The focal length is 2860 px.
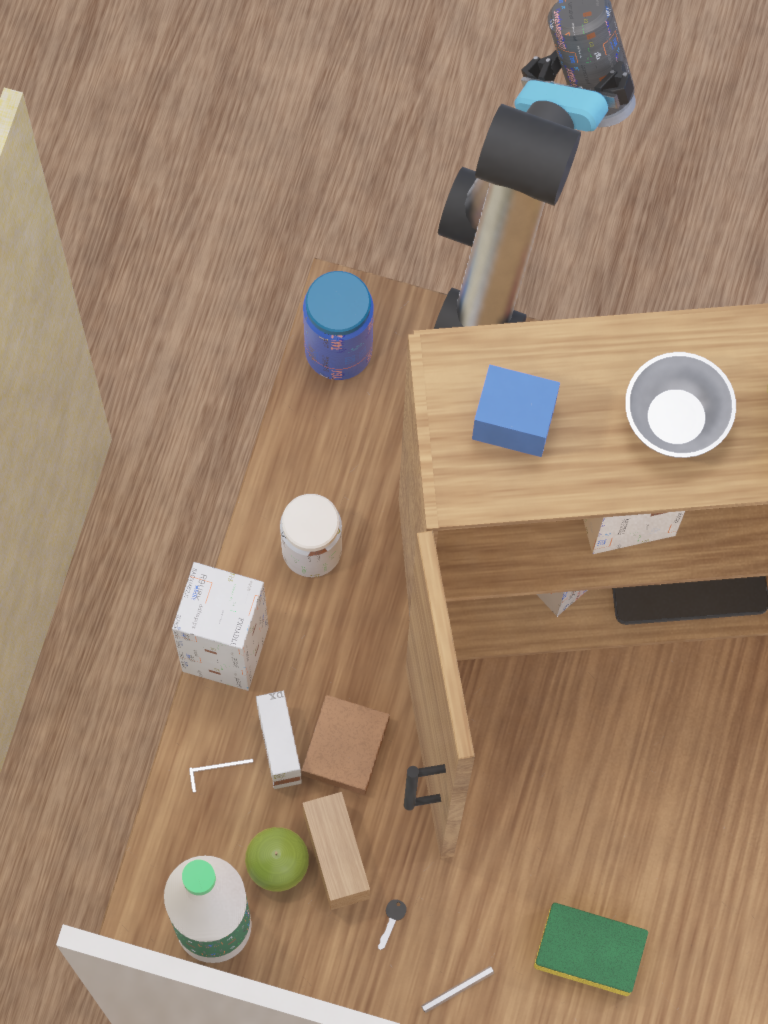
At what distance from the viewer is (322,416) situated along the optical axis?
3013 mm

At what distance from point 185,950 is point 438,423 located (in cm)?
67.5

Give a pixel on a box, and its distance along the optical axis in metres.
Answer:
(221, 626), 2.760 metres

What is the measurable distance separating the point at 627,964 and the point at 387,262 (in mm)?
1498

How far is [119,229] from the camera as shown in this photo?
4.071 metres

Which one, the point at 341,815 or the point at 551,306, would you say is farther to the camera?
the point at 551,306

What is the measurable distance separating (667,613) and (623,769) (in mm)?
167

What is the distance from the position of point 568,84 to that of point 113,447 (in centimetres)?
117.5

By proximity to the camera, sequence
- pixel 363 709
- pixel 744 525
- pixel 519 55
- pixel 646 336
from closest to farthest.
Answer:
pixel 646 336 → pixel 744 525 → pixel 363 709 → pixel 519 55

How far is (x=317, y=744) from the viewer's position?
9.462ft

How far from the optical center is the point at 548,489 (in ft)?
8.099

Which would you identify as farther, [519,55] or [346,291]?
[519,55]

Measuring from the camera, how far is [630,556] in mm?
2707

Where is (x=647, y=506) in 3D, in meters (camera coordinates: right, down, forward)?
(0.227, -0.005, 2.465)

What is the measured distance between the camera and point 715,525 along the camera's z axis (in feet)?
8.914

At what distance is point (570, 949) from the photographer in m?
2.822

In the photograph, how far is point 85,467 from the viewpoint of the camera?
3839mm

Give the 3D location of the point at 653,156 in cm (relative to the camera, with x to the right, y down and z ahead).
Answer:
(38.8, -51.2, 411.3)
